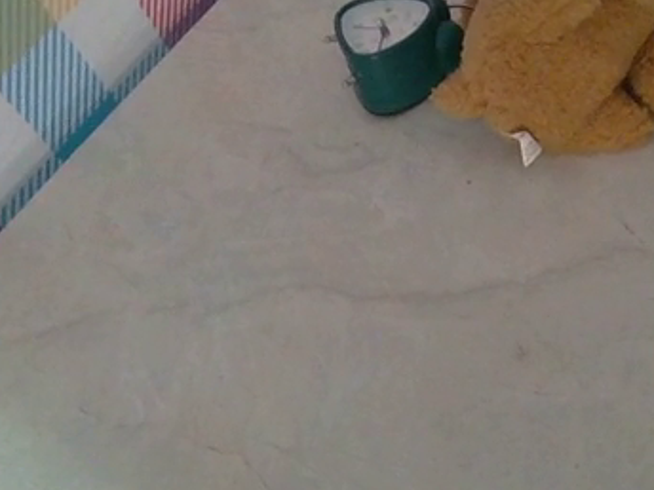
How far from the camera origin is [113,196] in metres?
0.650

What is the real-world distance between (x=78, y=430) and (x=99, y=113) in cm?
40.2

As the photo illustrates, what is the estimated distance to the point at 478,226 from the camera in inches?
18.42

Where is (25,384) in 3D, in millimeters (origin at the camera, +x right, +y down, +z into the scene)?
(-212, 99, 541)

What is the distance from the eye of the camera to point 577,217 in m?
0.442

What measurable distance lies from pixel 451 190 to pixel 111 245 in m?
0.277

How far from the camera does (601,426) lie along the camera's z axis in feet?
1.162

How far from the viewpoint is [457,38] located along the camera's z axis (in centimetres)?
54.7

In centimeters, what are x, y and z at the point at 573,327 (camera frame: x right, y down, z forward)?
(13.4, 4.5, 39.6)

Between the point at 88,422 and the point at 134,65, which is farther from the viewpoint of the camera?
the point at 134,65

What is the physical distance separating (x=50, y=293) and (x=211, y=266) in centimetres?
14.5

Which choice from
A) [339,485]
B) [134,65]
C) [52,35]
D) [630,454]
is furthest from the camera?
[134,65]

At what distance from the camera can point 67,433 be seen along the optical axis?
49.4 centimetres

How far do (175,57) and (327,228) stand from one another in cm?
33.4

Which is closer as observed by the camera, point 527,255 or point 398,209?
point 527,255

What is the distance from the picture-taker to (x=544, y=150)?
0.485 m

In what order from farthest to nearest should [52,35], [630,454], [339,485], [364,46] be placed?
1. [52,35]
2. [364,46]
3. [339,485]
4. [630,454]

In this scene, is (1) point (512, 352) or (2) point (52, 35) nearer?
(1) point (512, 352)

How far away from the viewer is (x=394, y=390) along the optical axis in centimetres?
41.6

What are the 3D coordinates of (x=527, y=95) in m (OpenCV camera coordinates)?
(0.119, -0.088, 0.437)

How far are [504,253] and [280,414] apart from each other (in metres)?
0.164

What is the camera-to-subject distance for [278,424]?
1.419ft

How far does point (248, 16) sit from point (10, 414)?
44.1 cm
